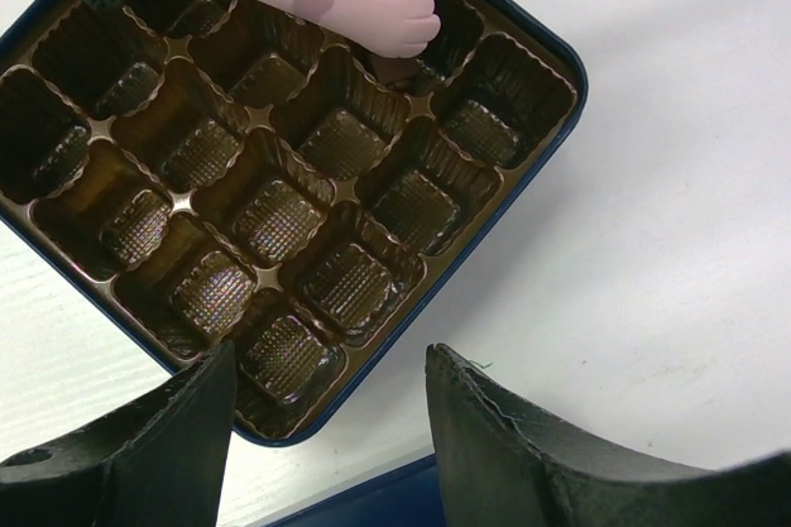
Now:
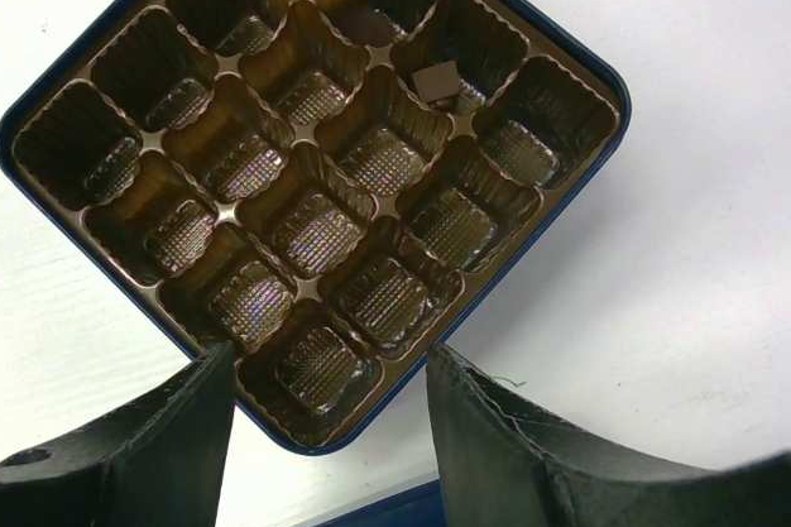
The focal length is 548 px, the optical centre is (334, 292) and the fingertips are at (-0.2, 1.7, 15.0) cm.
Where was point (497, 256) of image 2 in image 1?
[459, 238]
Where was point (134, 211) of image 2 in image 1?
[87, 203]
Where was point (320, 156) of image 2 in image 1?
[277, 141]
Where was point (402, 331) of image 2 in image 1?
[367, 317]
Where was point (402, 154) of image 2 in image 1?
[362, 138]
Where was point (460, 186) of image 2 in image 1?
[421, 168]
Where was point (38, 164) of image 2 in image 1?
out of view
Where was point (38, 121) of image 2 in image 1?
out of view
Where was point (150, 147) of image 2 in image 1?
[99, 135]
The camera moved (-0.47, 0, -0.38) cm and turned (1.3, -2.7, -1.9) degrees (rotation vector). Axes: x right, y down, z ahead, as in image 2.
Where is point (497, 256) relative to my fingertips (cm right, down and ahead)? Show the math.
In image 1: (459, 238)
Lens distortion: small
With the camera's turn undone = (459, 238) rotated by (-1.3, 2.7, 1.9) degrees = (488, 255)
Disparity in x = 488 - 497 = -9 px, too small to triangulate
Estimated depth ≈ 19.5 cm
Right of the camera = (x - centre x) × depth / focal length = (497 - 334) × 19.5 / 548 = 5.8 cm
Down from the camera = (y - centre y) × depth / focal length = (256 - 292) × 19.5 / 548 = -1.3 cm
Offset = (right, down, depth) - fingertips = (5.8, -1.3, 19.5) - (-0.2, 1.7, 15.0) = (6.0, -3.0, 4.5) cm
Would closing now pinch that exact spot? no
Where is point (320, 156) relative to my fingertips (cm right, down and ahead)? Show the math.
In image 1: (277, 141)
Lens distortion: small
With the camera's turn undone = (277, 141) rotated by (-1.3, 2.7, 1.9) degrees = (308, 153)
Disparity in x = 308 - 320 = -12 px
Pixels from centre = 308 - 334 = -26 px
Depth = (focal length × move right - pixels from centre × move ahead) / disparity = (548 × (-0.47) - (-26) × (-0.38)) / (-12) = (-257.56 - 9.88) / (-12) = -267.44 / (-12) = 22.3 cm
Right of the camera = (x - centre x) × depth / focal length = (320 - 334) × 22.3 / 548 = -0.6 cm
Down from the camera = (y - centre y) × depth / focal length = (156 - 292) × 22.3 / 548 = -5.5 cm
Offset = (right, down, depth) - fingertips = (-0.6, -5.5, 22.3) - (-0.2, 1.7, 15.0) = (-0.4, -7.2, 7.3) cm
Would closing now pinch that exact spot? no
